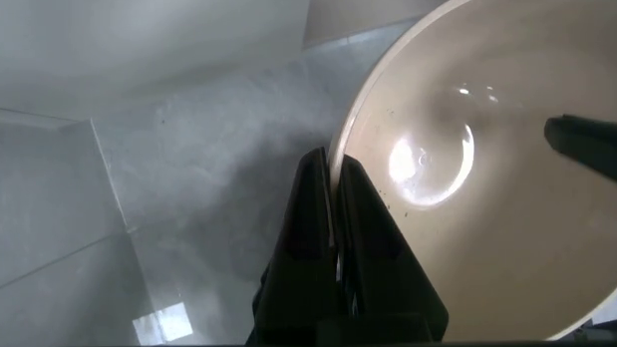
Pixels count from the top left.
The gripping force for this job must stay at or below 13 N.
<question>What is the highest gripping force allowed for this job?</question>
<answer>13 N</answer>
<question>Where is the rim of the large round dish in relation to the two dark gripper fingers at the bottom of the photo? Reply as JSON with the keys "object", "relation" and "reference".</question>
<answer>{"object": "dish rim", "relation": "between", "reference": "gripper fingers"}</answer>
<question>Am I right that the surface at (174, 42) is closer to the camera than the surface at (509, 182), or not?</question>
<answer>no</answer>
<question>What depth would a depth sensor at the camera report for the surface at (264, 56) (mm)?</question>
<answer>about 528 millimetres</answer>
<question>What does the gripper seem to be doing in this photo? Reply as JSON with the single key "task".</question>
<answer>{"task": "gripping a round dish by its edge"}</answer>
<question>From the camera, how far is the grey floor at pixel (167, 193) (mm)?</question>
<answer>about 684 millimetres</answer>
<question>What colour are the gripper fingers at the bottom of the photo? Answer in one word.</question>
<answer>Black</answer>
